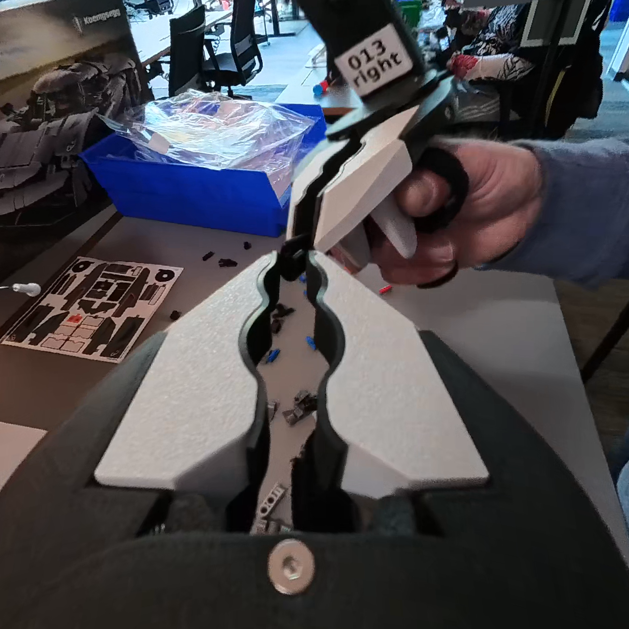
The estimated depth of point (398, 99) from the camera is 21 cm.
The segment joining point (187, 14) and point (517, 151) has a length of 246 cm.
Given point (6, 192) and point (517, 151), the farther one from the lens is point (6, 192).
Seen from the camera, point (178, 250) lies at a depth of 51 cm.
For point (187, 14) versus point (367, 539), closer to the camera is point (367, 539).
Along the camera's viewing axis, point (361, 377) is 8 cm out.
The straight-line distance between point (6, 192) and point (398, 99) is 50 cm.
